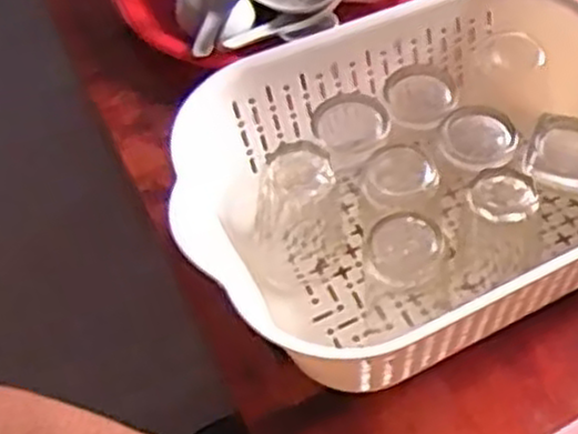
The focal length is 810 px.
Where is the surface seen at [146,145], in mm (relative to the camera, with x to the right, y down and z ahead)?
(-101, -55, 628)

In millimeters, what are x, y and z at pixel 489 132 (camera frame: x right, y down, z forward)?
(126, -53, 494)

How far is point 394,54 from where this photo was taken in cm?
55.0

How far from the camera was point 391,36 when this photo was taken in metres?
0.541

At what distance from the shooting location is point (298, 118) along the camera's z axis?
55.7 centimetres

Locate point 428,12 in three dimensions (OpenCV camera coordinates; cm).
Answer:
(9.6, -14.1, 54.1)

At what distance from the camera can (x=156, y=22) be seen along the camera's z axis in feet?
2.196

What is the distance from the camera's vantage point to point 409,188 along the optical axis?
473 millimetres

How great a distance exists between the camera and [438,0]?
0.541 meters

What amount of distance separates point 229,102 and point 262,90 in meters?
0.023

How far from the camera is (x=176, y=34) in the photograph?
67.6 centimetres

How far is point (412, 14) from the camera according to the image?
0.539 meters

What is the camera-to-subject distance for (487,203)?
44.7 cm
